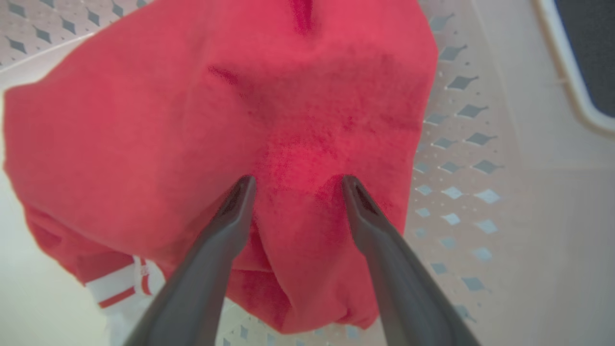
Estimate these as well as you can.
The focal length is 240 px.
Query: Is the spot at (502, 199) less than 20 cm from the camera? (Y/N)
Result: Y
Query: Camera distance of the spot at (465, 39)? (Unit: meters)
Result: Seen from the camera, the spot at (465, 39) lies at a depth of 0.082 m.
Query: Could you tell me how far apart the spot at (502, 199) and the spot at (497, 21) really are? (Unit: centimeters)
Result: The vector from the spot at (502, 199) to the spot at (497, 21) has a length of 6.8 cm.
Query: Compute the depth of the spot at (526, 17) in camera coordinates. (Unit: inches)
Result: The z-distance from the camera to the spot at (526, 17) is 2.6 in.
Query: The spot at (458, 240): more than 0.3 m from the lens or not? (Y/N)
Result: N
